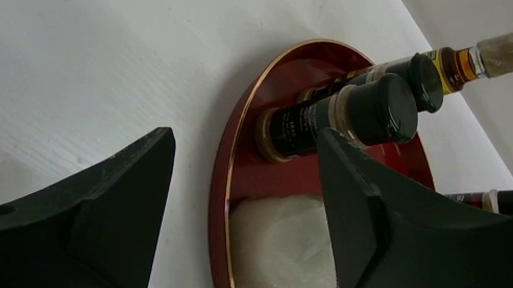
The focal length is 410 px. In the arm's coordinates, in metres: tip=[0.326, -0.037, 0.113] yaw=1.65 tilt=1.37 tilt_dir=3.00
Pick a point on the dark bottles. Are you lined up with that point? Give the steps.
Dark bottles: pixel (348, 117)
Going straight down, the gripper lands at: (110, 173)
Error right in the image ~ 0.098 m
Error up in the image ~ 0.035 m
Image right, in the arm's axes = (cos(yaw), sin(yaw)) = (cos(1.65), sin(1.65)) = (-0.079, 0.997)
Image up, in the arm's axes = (-sin(yaw), cos(yaw)) = (-0.997, -0.079)
Move = error right * image right + error up * image up = 0.098 * (-0.079, 0.997) + 0.035 * (-0.997, -0.079) = (-0.043, 0.095) m
Target = tip + move = (0.326, -0.037) + (-0.043, 0.095) = (0.283, 0.058) m
Length of the move = sqrt((-0.043)**2 + 0.095**2) = 0.104 m
Lined up (within 0.02 m)? 0.104 >= 0.02, so no
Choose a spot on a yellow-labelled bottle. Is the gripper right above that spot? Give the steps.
Yellow-labelled bottle: pixel (467, 60)
Going straight down, the gripper lands at: (110, 173)
Error right in the image ~ 0.205 m
Error up in the image ~ 0.096 m
Image right, in the arm's axes = (cos(yaw), sin(yaw)) = (cos(1.65), sin(1.65)) = (-0.079, 0.997)
Image up, in the arm's axes = (-sin(yaw), cos(yaw)) = (-0.997, -0.079)
Move = error right * image right + error up * image up = 0.205 * (-0.079, 0.997) + 0.096 * (-0.997, -0.079) = (-0.112, 0.197) m
Target = tip + move = (0.326, -0.037) + (-0.112, 0.197) = (0.214, 0.160) m
Length of the move = sqrt((-0.112)**2 + 0.197**2) = 0.227 m
Lined up (within 0.02 m)? 0.227 >= 0.02, so no
